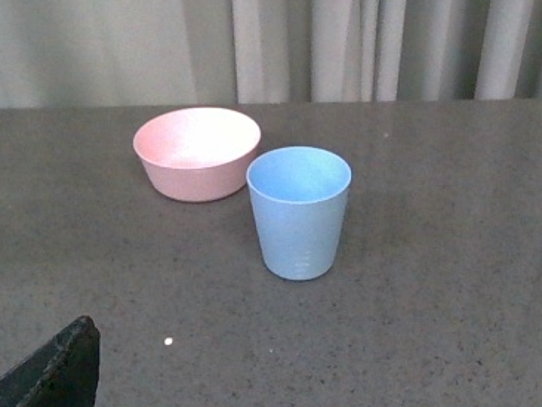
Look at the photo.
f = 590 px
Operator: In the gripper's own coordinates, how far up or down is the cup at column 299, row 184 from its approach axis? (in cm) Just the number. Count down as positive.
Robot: 15.8
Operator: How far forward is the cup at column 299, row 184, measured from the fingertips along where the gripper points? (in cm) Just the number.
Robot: 33.9
